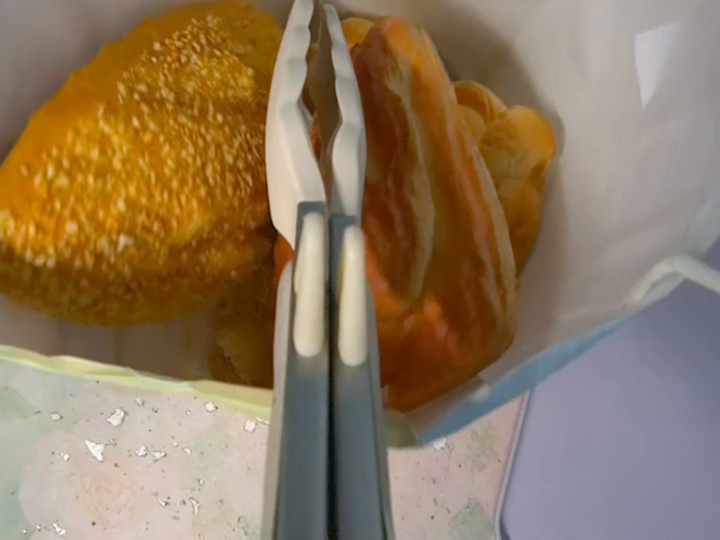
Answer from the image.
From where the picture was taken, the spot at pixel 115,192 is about 0.14 m away.
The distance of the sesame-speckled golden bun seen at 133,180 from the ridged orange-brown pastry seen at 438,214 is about 0.08 m.
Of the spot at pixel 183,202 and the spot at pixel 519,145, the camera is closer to the spot at pixel 183,202.
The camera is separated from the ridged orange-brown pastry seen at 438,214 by 0.15 m.
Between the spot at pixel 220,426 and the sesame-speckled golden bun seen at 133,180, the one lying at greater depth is the spot at pixel 220,426.
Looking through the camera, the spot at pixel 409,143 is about 0.15 m away.
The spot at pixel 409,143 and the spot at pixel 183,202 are 0.06 m apart.
